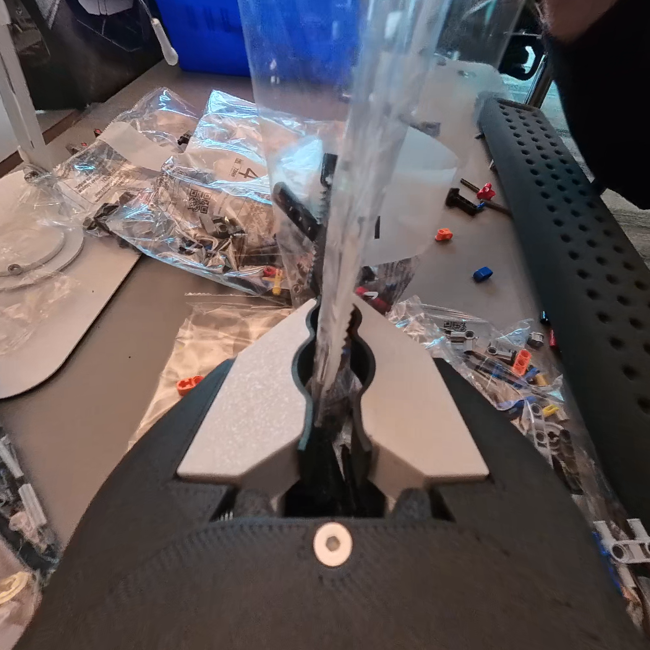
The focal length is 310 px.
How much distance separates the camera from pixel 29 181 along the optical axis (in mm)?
270

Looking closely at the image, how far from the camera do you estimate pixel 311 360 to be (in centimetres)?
10.6

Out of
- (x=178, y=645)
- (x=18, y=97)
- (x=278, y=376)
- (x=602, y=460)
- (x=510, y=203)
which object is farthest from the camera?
(x=510, y=203)

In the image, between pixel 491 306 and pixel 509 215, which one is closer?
pixel 491 306

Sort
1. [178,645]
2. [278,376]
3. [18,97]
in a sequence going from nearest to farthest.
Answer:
1. [178,645]
2. [278,376]
3. [18,97]

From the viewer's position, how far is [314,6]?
0.228m

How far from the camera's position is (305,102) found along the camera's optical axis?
0.715 feet

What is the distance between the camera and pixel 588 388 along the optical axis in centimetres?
18.7

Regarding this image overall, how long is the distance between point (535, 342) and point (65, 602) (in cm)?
26.0

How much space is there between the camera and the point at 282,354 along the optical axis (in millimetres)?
96

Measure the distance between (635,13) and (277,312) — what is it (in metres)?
0.329

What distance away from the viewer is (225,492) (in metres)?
0.061

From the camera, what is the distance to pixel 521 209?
0.976ft

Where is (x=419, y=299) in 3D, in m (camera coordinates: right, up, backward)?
(0.076, 0.021, -0.244)

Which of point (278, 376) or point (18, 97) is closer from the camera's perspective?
point (278, 376)

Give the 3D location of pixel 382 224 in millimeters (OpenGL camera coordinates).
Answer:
(24, 41, -128)

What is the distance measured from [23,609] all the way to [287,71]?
22.2 cm

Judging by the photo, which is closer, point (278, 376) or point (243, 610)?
point (243, 610)

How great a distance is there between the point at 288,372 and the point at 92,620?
0.058 meters

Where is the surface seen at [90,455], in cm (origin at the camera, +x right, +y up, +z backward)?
(-12.5, -7.0, -16.9)

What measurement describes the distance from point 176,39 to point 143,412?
0.553 m

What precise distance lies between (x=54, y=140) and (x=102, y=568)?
47.2 cm

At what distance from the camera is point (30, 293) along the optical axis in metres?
0.225
